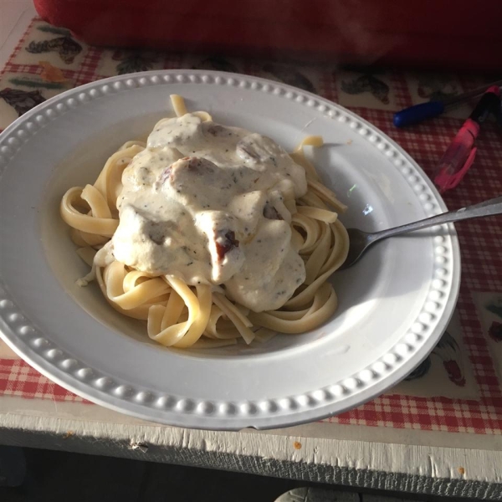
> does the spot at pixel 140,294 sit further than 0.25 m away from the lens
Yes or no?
Yes.
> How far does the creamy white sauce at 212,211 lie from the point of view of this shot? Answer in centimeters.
44.2
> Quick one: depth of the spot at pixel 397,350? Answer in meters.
0.410
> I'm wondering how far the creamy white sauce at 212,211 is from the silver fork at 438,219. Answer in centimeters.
13.1
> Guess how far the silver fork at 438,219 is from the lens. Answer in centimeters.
46.4
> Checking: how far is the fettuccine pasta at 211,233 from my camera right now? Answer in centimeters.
43.1
